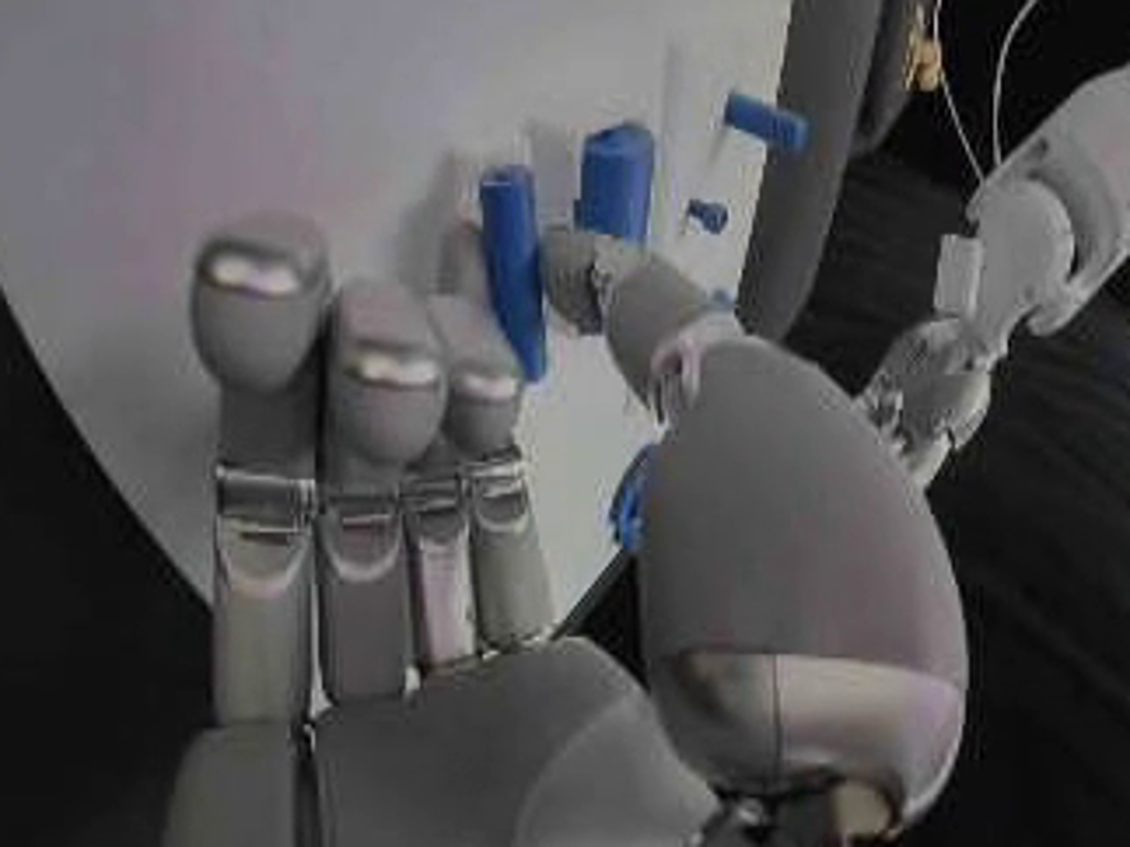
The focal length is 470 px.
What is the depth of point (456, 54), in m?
0.112
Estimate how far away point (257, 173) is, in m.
0.089
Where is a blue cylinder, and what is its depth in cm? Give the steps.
Position in the image: (617, 166)
Edges: (582, 177), (648, 185)
Apparent size = √((648 − 582)² + (185 − 177)²) = 66 px
Real size ≈ 2.1 cm
Distance from the camera = focal length × real size / apparent size = 470 × 2.1 / 66 = 15.0 cm
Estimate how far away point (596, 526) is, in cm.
32.6
